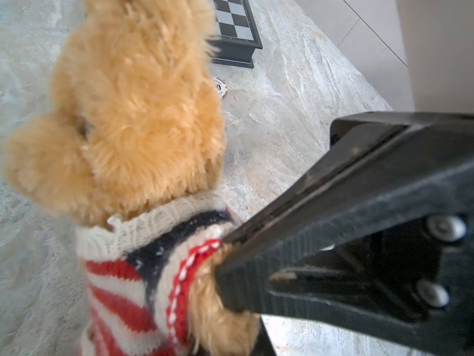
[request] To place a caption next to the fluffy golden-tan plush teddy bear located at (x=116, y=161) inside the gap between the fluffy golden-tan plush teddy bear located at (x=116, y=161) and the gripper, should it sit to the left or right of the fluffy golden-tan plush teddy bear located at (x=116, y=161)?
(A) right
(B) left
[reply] A
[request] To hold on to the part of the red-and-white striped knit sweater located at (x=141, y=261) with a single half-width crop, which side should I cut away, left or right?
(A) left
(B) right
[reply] B
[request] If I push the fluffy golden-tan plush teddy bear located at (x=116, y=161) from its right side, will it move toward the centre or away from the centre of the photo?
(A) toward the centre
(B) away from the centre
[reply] B
